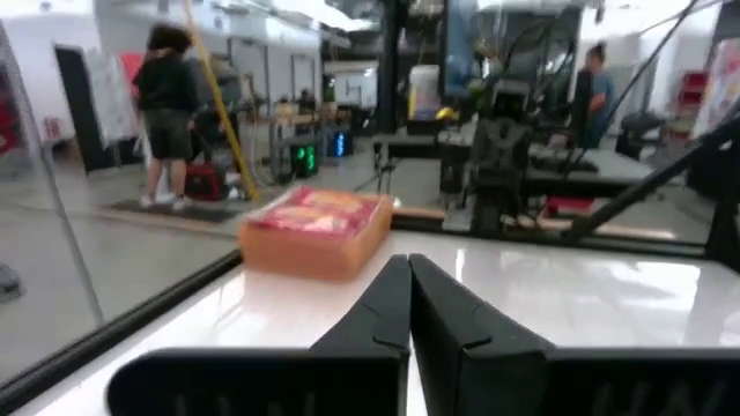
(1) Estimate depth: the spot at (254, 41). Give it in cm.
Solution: Looks like 522.0 centimetres.
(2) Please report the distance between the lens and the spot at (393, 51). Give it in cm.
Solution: That's 109.4 centimetres.
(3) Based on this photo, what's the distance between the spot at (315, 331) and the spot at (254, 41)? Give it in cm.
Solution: Around 566.0 centimetres, point to point.
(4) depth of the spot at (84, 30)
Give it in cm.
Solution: Maybe 476.8 centimetres.
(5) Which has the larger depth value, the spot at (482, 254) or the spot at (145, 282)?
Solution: The spot at (145, 282) is further away.
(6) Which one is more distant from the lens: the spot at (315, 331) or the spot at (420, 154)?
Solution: I'd go with the spot at (420, 154).
